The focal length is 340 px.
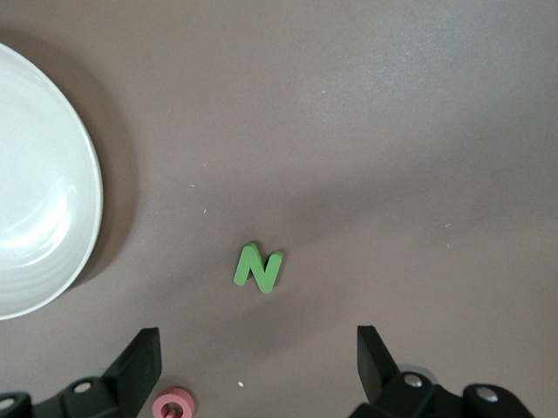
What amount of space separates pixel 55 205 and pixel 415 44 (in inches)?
10.83

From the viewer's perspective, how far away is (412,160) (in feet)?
0.771

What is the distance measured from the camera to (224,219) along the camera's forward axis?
248 millimetres

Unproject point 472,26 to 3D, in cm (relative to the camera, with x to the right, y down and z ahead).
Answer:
(12.5, -12.0, 21.8)

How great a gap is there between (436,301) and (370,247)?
66mm

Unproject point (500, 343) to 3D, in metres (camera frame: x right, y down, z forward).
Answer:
(0.169, 0.103, 0.257)

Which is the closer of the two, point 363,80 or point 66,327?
point 363,80

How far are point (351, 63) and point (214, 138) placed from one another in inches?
4.18

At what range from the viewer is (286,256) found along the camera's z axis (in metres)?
0.252

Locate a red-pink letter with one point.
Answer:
(174, 406)

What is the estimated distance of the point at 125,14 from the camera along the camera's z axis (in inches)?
8.86

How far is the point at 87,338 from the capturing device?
0.888 feet

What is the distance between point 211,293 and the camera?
0.259 metres

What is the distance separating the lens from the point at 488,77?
0.223 meters

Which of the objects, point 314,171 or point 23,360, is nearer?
point 314,171

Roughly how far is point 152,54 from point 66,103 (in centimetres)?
6.4

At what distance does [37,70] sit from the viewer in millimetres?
209
